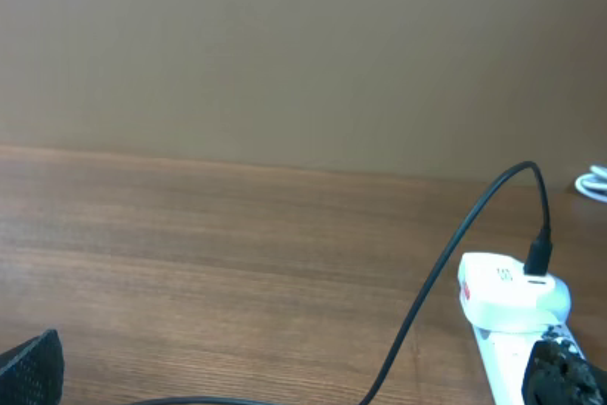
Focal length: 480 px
The gripper tips — how far from the white adaptor seen at (514, 303) (meters)?
Answer: 0.277
